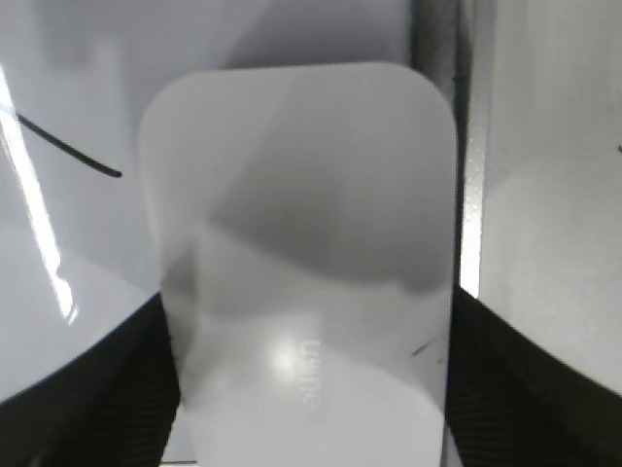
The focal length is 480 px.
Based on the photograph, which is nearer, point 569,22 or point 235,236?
point 235,236

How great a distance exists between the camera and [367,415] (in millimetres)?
107

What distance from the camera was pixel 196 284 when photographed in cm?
9.7

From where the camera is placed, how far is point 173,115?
0.288 feet

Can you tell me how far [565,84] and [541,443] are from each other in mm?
90

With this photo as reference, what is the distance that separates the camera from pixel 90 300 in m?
0.141

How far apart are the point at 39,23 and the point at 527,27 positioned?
4.50 inches

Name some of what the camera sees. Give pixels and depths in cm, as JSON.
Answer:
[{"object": "eraser", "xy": [302, 253], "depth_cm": 9.4}]

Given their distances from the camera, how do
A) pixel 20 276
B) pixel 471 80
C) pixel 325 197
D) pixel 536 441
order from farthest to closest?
pixel 20 276 → pixel 471 80 → pixel 325 197 → pixel 536 441

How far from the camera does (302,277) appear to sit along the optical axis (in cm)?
9.5

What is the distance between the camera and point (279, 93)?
0.086m

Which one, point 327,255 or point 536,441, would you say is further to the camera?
point 327,255

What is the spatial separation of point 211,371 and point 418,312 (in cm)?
4.6

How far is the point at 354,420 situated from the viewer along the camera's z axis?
107 millimetres

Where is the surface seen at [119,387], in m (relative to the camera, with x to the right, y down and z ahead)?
(-0.033, 0.029, 0.082)

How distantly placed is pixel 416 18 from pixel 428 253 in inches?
2.09

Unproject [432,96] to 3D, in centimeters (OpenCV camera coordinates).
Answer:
(2.1, -2.1, 8.6)

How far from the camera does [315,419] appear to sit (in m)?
0.107
